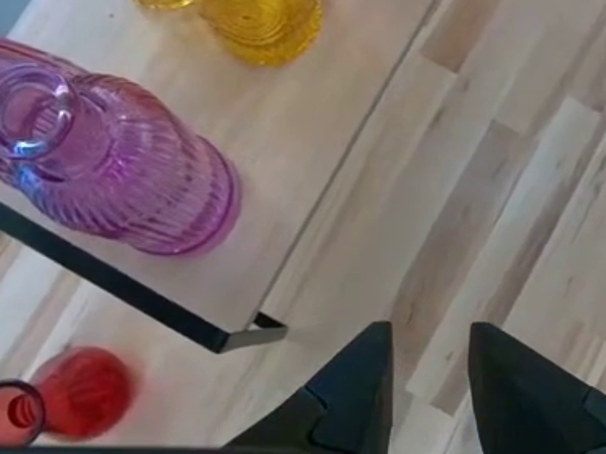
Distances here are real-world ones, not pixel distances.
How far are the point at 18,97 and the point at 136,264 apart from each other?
129 millimetres

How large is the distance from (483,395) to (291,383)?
341 mm

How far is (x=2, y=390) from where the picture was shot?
1.116 feet

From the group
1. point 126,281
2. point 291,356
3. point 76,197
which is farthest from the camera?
point 291,356

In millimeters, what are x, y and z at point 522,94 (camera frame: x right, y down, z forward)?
(185, -112, 422)

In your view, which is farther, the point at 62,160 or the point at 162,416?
the point at 162,416

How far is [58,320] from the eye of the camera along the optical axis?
44.8 centimetres

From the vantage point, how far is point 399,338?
406 millimetres

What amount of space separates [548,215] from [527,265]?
0.045 m

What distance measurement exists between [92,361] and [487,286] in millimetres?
302

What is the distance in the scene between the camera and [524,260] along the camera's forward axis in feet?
1.313

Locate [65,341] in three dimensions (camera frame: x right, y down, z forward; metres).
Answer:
(-0.185, 0.092, 0.445)

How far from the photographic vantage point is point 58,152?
0.181 m

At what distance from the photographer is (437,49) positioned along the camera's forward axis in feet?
1.441

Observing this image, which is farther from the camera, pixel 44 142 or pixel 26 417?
pixel 26 417

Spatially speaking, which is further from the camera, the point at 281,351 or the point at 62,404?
the point at 281,351

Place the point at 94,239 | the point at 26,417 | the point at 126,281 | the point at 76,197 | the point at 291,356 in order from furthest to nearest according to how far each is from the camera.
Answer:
the point at 291,356, the point at 26,417, the point at 94,239, the point at 126,281, the point at 76,197

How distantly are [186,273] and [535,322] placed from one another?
271 mm

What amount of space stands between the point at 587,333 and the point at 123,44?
0.379m

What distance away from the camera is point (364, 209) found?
42.7 cm

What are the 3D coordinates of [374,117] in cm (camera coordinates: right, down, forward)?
(6.0, -9.1, 43.8)

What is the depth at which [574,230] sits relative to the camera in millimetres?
398

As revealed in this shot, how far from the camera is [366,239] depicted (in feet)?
1.387
